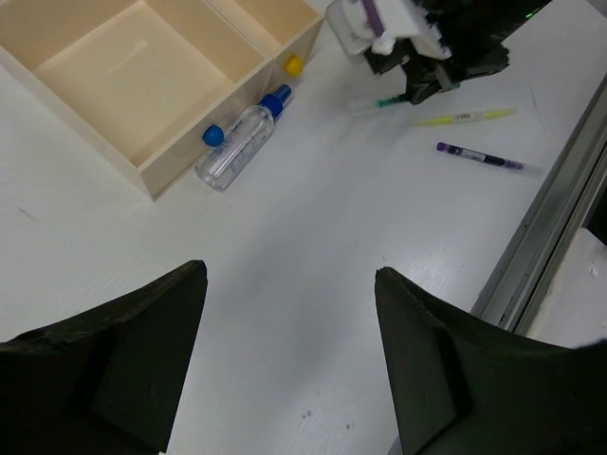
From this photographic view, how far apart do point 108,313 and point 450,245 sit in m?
0.376

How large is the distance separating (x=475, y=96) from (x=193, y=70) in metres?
0.339

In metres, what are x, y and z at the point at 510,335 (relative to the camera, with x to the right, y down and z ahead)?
(0.045, 0.022, 0.079)

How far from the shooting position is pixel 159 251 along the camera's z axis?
32.9 centimetres

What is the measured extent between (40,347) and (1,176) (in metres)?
0.334

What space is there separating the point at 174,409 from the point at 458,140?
425 millimetres

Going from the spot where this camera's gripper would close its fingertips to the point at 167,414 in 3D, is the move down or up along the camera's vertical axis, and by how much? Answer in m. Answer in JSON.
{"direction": "down", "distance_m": 0.039}

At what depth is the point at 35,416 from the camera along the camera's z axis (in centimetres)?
6.0

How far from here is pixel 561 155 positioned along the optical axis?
477 millimetres

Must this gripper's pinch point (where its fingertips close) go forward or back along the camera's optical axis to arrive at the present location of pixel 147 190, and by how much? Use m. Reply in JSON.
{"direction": "forward", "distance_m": 0.158}

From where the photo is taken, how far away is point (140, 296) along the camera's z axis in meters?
0.104

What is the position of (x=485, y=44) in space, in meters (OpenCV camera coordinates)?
(0.128, -0.132, 0.260)

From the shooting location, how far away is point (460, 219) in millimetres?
415

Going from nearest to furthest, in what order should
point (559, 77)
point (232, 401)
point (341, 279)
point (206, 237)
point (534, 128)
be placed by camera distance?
point (232, 401)
point (206, 237)
point (341, 279)
point (534, 128)
point (559, 77)

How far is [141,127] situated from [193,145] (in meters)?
0.070

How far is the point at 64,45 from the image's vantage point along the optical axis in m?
0.344

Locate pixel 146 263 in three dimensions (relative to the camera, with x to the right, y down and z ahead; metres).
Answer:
(-0.137, 0.028, 0.324)

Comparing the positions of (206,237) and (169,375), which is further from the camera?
(206,237)

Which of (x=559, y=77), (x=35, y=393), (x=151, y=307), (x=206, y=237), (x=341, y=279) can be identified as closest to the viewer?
(x=35, y=393)

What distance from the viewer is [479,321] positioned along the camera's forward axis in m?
0.089

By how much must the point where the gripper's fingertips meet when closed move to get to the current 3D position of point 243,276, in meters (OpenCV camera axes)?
(-0.049, 0.025, 0.193)

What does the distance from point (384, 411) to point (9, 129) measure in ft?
1.381

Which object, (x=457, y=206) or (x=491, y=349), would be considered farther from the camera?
(x=457, y=206)

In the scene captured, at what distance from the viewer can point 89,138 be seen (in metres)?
0.312

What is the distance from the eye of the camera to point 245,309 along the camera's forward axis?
33.6 cm

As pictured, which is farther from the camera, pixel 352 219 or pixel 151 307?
pixel 352 219

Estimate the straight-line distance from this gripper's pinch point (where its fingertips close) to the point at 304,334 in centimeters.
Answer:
21.0
